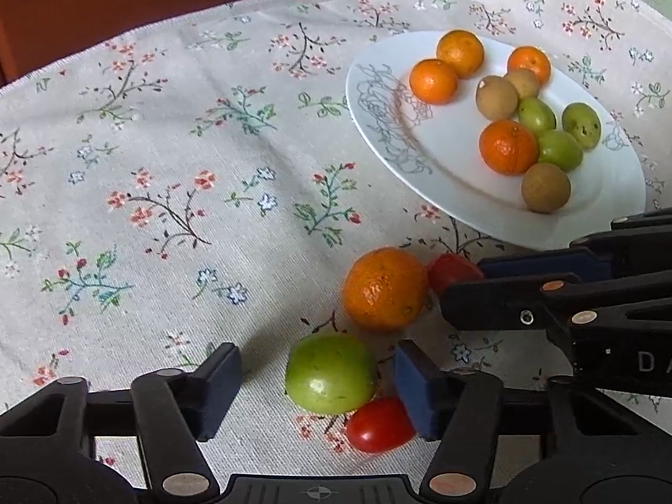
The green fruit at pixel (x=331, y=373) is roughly 1.2 inches across.
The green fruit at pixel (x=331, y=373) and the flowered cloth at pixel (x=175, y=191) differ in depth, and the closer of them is the green fruit.
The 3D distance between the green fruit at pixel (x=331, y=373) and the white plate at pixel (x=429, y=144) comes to 6.0 inches.
